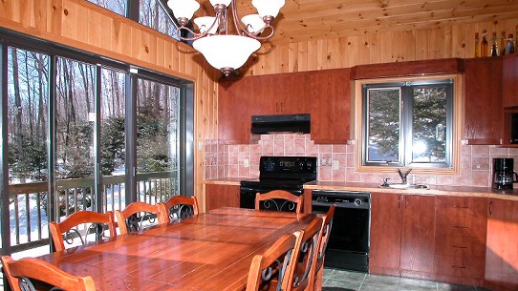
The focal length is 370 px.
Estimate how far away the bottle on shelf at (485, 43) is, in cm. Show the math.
Edges: (484, 29), (484, 57)
True size ~ 27.7 cm
Size in pixels = 57 - 29 = 28 px
Depth = focal length * true size / size in pixels = 370 * 27.7 / 28 = 366.0 cm
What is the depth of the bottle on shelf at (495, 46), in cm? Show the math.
Edges: (495, 31), (495, 56)
True size ~ 24.6 cm
Size in pixels = 56 - 31 = 25 px
Depth = focal length * true size / size in pixels = 370 * 24.6 / 25 = 364.1 cm
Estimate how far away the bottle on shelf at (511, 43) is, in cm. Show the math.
Edges: (510, 33), (510, 54)
True size ~ 19.2 cm
Size in pixels = 54 - 33 = 21 px
Depth = focal length * true size / size in pixels = 370 * 19.2 / 21 = 338.3 cm
